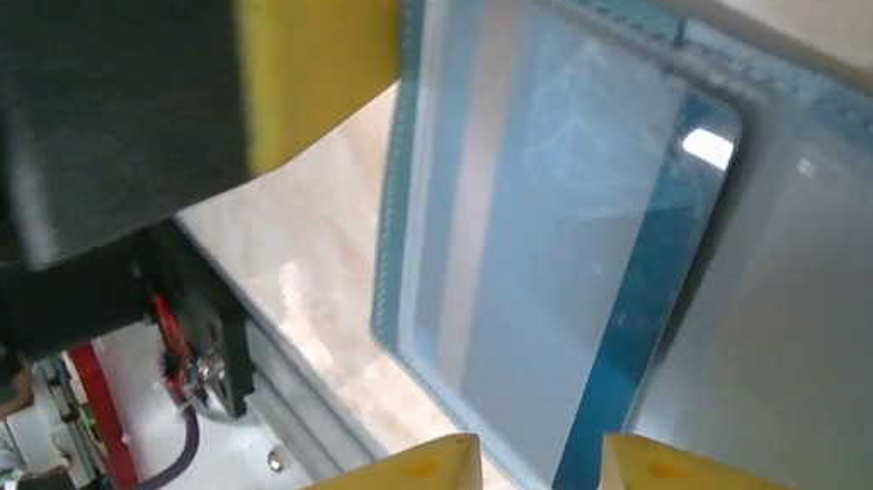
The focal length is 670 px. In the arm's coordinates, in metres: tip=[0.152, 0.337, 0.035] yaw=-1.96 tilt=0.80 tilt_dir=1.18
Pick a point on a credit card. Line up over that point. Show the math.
Credit card: pixel (538, 259)
Where the gripper would land: (638, 393)
Error right in the picture: about -0.023 m
Error up in the picture: about 0.016 m
Picture right, in the arm's axes = (cos(yaw), sin(yaw)) = (cos(-1.96), sin(-1.96)) = (-0.379, -0.925)
Picture up, in the arm's axes = (-sin(yaw), cos(yaw)) = (0.925, -0.379)
Move = error right * picture right + error up * picture up = -0.023 * (-0.379, -0.925) + 0.016 * (0.925, -0.379) = (0.024, 0.015) m
Target = tip + move = (0.152, 0.337) + (0.024, 0.015) = (0.176, 0.352) m
Length of the move = sqrt(0.024^2 + 0.015^2) = 0.028 m
Already lined up (within 0.02 m)? 0.028 >= 0.02, so no
